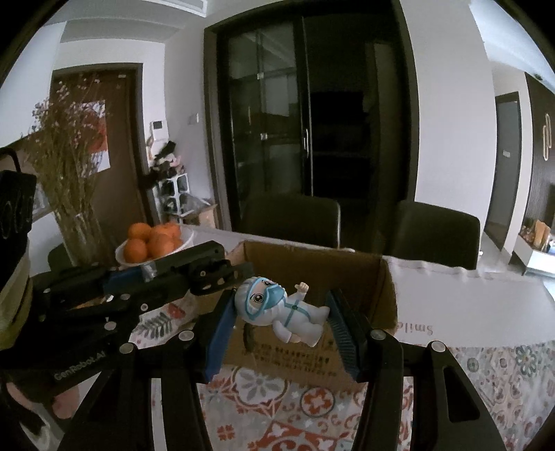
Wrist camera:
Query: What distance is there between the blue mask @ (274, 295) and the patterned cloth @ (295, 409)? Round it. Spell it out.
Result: twenty-four centimetres
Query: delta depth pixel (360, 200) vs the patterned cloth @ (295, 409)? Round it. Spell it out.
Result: one hundred twenty-nine centimetres
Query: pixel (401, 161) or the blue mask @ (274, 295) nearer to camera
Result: the blue mask @ (274, 295)
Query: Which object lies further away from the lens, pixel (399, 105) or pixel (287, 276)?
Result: pixel (399, 105)
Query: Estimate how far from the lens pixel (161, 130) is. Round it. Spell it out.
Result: one hundred sixty-three centimetres
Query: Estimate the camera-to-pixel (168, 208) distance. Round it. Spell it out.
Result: one hundred seventy-nine centimetres
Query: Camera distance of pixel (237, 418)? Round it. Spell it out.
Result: twenty-one centimetres
